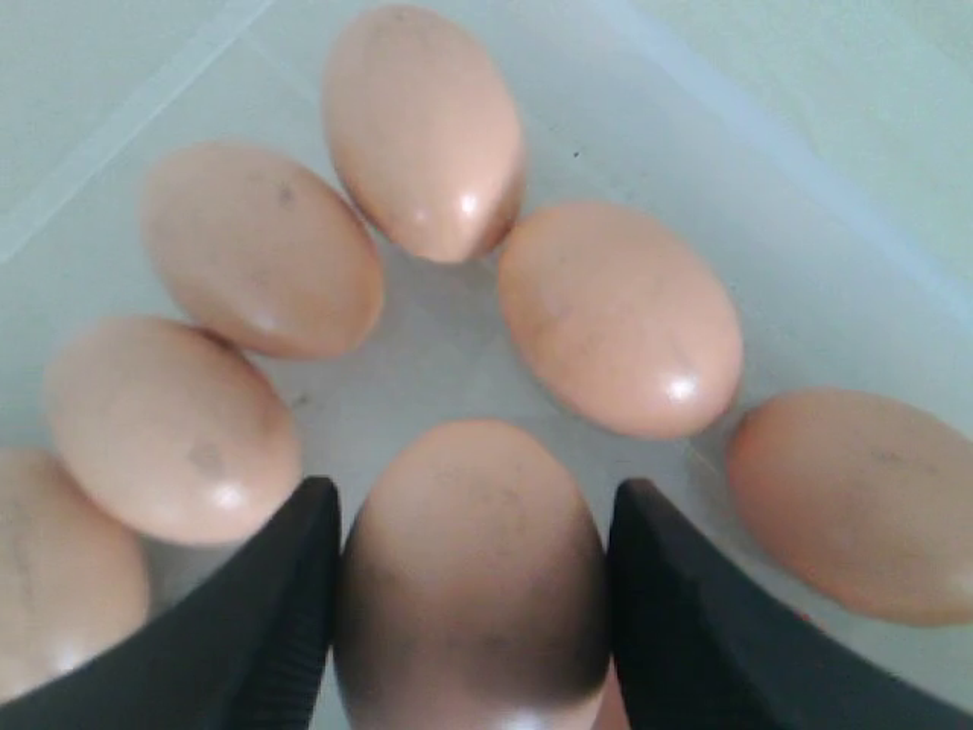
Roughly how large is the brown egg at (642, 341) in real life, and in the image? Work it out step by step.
Physical size ≈ 5.8 cm
Edge pixels: (523, 222), (716, 415)
Apparent size = √((716 - 523)² + (415 - 222)²) = 273 px
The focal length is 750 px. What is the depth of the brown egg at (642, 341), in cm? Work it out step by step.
Distance from the camera = focal length × physical size / apparent size = 750 × 5.8 / 273 = 15.9 cm
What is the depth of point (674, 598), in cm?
8.0
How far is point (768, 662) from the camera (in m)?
0.07
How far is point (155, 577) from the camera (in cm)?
19.1
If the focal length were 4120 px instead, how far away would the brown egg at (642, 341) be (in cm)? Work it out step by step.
Distance from the camera = focal length × physical size / apparent size = 4120 × 5.8 / 273 = 87.5 cm
